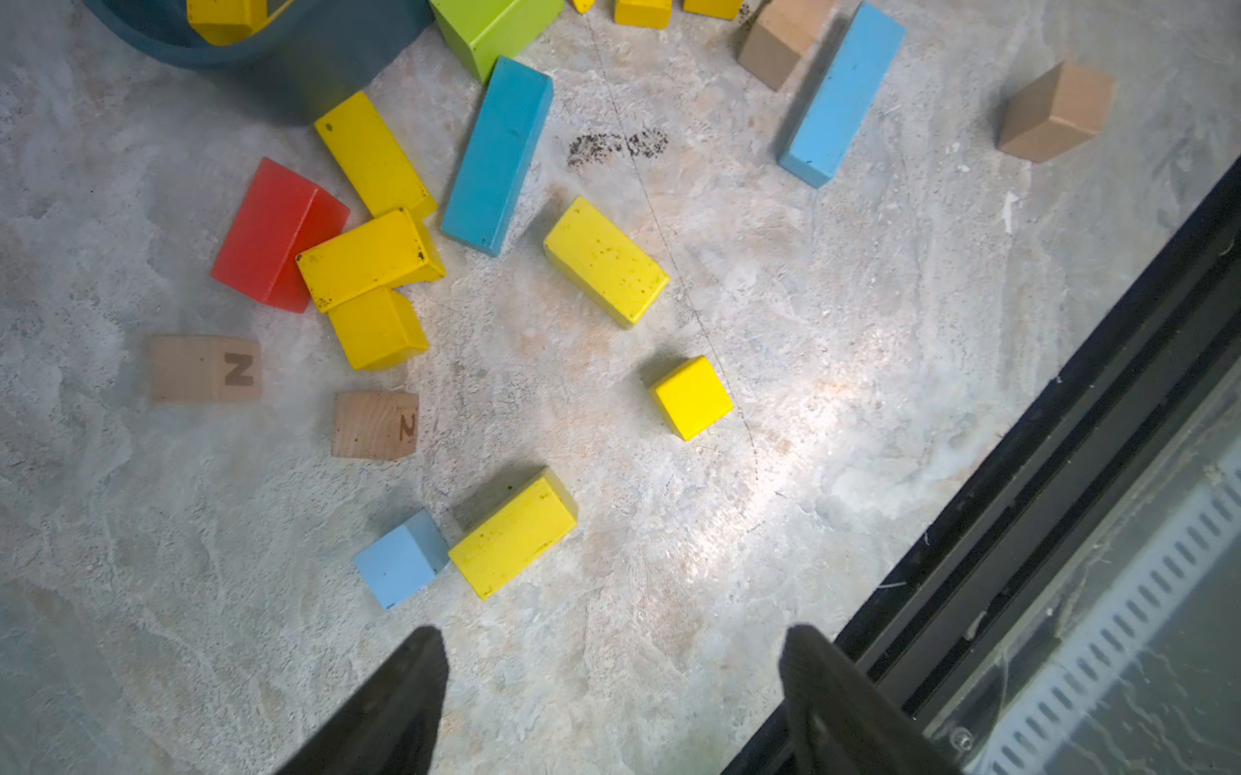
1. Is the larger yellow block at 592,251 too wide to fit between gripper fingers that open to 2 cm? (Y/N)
Y
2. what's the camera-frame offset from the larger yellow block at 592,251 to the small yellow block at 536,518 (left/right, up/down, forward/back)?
2.7 cm to the left, 12.1 cm down and 0.1 cm forward
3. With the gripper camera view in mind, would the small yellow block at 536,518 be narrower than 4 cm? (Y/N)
Y
